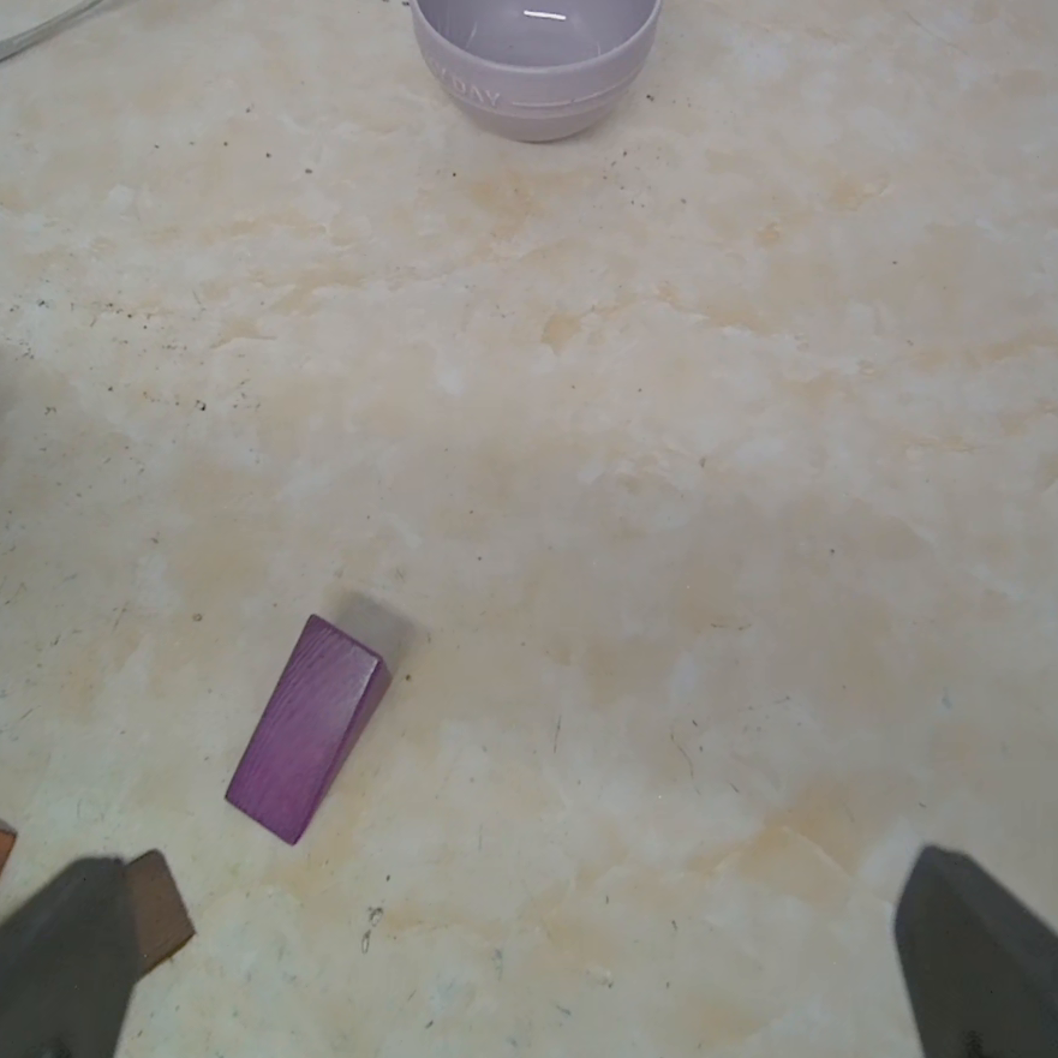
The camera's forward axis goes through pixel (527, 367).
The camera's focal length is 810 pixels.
Operator: Locate the lone purple wedge in 3D relative to the camera. Output x, y, z in centimeters, where the axes are x right, y down, z forward.
Robot: [-6.9, 9.5, 26.4]
